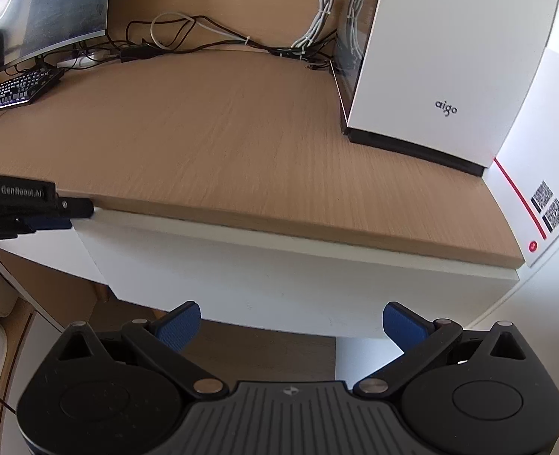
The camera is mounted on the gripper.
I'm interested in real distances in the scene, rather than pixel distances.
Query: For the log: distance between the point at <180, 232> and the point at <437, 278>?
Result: 231 millimeters.
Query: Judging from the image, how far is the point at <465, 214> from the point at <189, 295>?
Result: 308 millimeters.
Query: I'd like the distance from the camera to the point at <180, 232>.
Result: 217 millimeters.
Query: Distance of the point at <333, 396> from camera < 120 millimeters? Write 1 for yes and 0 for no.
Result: 1
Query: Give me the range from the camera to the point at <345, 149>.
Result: 287 millimeters.
